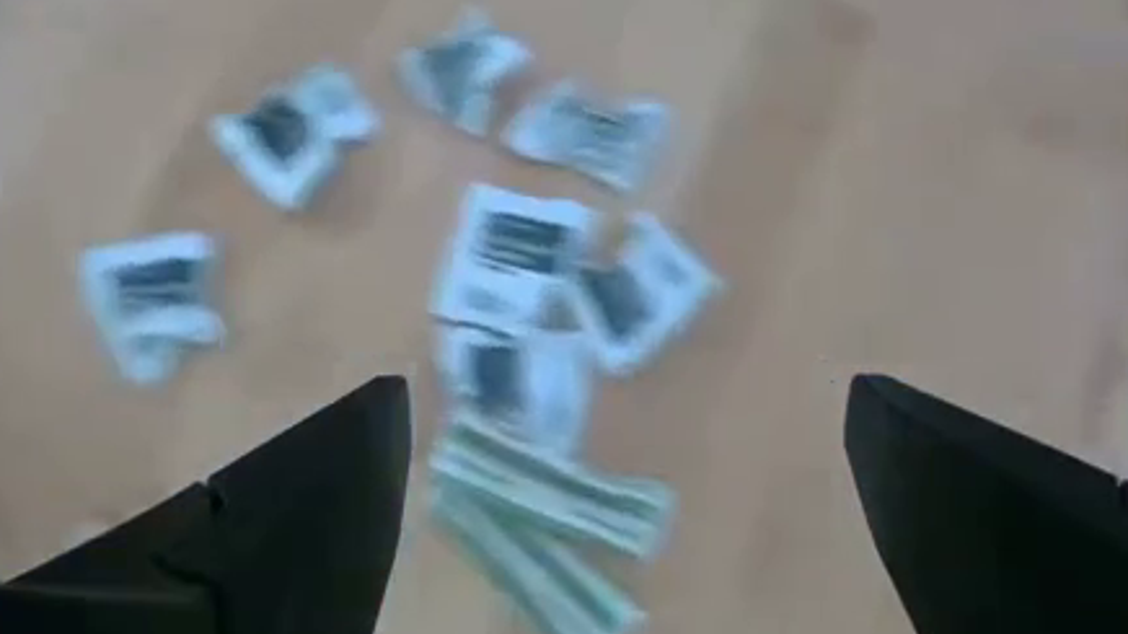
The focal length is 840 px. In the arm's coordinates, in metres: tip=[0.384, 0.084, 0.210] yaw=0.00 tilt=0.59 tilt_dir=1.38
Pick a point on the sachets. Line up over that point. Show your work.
Sachets: pixel (539, 260)
Spot straight below the gripper: (510, 435)
Gap right in the picture ~ 0.011 m
Gap up in the picture ~ 0.066 m
Picture right, in the arm's axes = (cos(yaw), sin(yaw)) = (cos(0.00), sin(0.00)) = (1.000, 0.000)
Picture up, in the arm's axes = (-sin(yaw), cos(yaw)) = (0.000, 1.000)
Move = gap right * picture right + gap up * picture up = 0.011 * (1.000, 0.000) + 0.066 * (0.000, 1.000) = (0.011, 0.066) m
Target = tip + move = (0.384, 0.084) + (0.011, 0.066) = (0.395, 0.150) m
Length of the move = sqrt(0.011**2 + 0.066**2) = 0.067 m
Lined up to begin with (within 0.02 m)? 0.067 >= 0.02, so no
